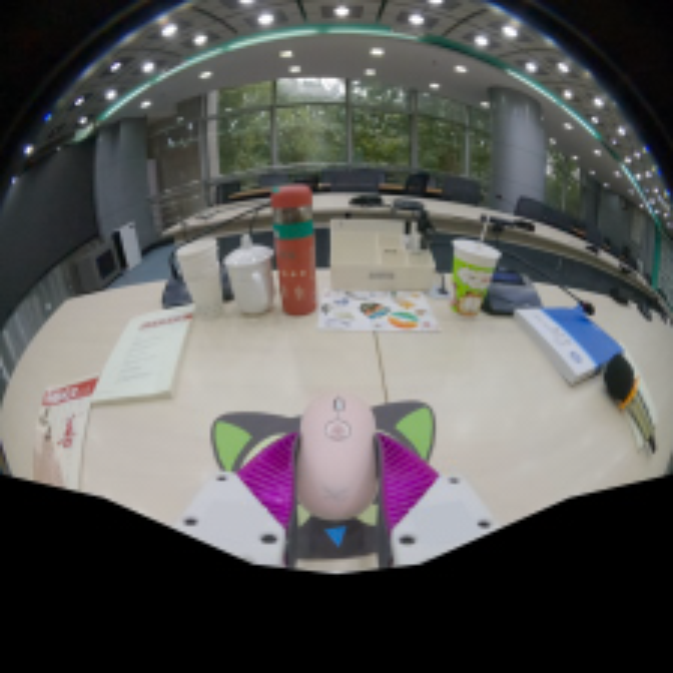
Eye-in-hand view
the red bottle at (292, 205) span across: 2.3 inches
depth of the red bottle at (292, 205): 14.1 inches
